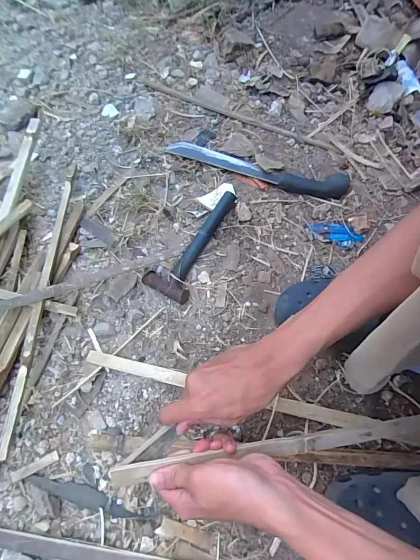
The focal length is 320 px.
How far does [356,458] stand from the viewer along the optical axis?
45.9 centimetres

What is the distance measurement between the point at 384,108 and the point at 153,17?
0.67 meters

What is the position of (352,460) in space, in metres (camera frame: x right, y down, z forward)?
(0.201, 0.255, 0.458)

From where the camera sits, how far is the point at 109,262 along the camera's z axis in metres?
0.59

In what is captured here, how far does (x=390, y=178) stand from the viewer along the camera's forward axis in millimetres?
684

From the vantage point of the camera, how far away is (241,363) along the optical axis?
14.83 inches

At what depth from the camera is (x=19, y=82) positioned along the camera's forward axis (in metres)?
0.80

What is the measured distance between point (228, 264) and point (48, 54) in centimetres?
75.4

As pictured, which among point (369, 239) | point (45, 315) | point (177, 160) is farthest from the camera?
point (177, 160)

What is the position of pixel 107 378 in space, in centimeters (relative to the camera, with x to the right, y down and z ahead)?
(-16.3, 15.6, 51.5)

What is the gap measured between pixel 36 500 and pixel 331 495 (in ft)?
1.32

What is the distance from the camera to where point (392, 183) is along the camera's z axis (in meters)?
0.68

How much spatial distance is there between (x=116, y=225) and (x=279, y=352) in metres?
0.41

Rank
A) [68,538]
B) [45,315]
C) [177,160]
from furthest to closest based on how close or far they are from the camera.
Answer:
[177,160] > [45,315] > [68,538]

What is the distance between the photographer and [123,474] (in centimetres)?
34.5

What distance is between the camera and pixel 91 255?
0.60m

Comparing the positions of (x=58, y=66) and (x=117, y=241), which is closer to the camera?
(x=117, y=241)

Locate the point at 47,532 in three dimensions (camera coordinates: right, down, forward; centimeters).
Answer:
(-21.5, 33.5, 43.1)

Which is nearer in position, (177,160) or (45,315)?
(45,315)

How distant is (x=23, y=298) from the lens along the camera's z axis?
504 mm

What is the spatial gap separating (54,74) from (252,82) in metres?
0.50

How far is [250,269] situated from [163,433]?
0.32m

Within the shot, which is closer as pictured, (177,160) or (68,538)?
(68,538)
